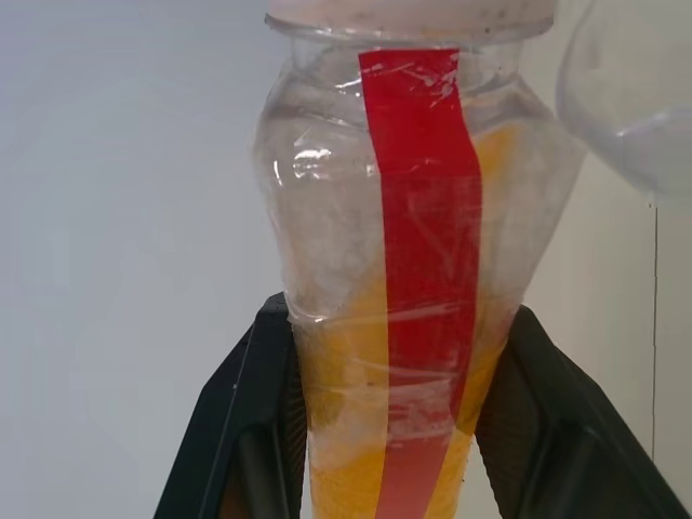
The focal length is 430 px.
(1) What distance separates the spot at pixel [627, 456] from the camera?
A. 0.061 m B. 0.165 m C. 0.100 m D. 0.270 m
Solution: A. 0.061 m
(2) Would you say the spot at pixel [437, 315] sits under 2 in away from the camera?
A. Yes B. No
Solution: B. No
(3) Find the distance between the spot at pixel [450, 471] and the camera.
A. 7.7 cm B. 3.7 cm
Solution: A. 7.7 cm
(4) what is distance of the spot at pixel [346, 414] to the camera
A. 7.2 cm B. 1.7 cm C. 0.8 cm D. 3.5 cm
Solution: A. 7.2 cm
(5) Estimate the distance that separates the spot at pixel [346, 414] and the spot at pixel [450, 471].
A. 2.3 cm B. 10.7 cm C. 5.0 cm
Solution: A. 2.3 cm
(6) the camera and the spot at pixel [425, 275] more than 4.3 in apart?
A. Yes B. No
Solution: B. No
